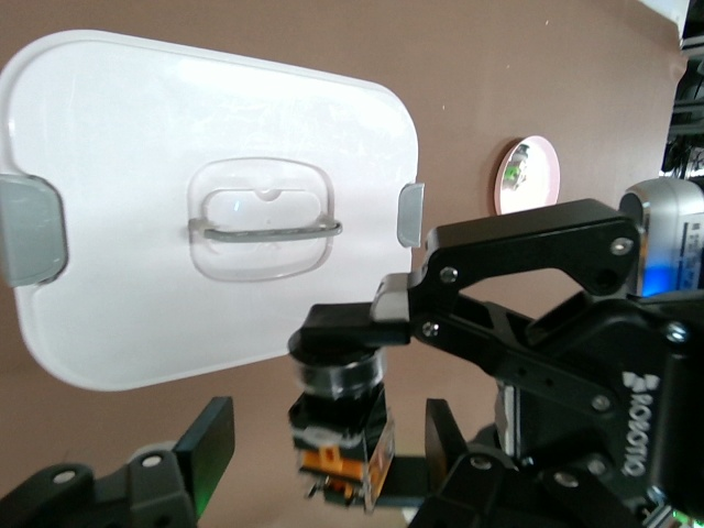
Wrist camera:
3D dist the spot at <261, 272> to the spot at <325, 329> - 0.219 m
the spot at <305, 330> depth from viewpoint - 0.140 m
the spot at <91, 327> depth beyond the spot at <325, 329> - 0.143 m
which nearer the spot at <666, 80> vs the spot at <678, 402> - the spot at <678, 402>
